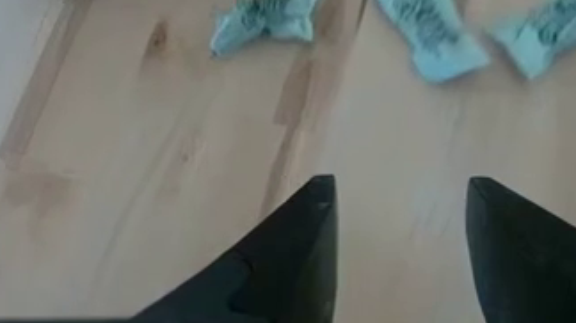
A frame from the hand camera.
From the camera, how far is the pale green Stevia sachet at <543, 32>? 24.5 cm.
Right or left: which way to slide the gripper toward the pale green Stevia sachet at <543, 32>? Right for the pale green Stevia sachet at <543, 32>.
